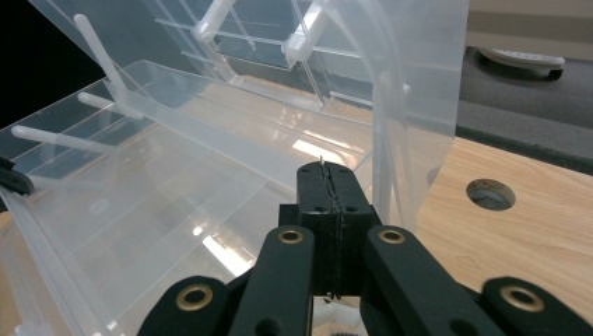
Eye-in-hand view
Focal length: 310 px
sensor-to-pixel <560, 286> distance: 10 inches
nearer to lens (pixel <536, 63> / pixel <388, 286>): pixel <388, 286>
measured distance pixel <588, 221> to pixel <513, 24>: 42 inches
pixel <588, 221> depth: 12 inches
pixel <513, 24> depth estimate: 42 inches
